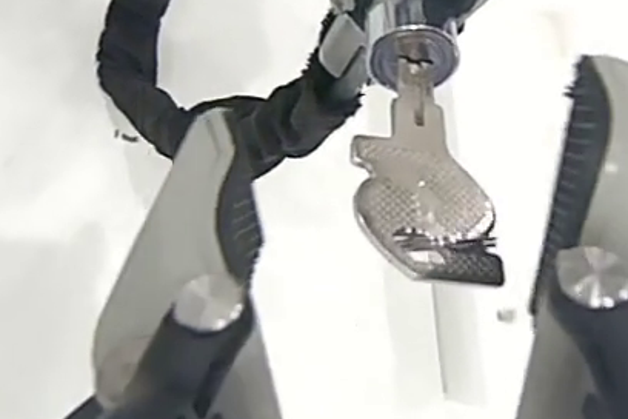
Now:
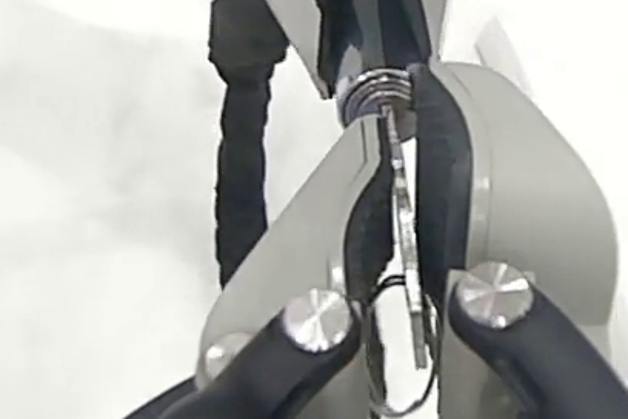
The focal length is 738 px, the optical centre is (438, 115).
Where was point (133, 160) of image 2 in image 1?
out of view
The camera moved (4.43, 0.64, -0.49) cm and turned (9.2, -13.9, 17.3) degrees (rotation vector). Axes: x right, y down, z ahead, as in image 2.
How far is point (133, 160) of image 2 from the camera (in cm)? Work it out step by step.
Match in image 1: out of view, so can't triangulate
Depth ≈ 43.0 cm
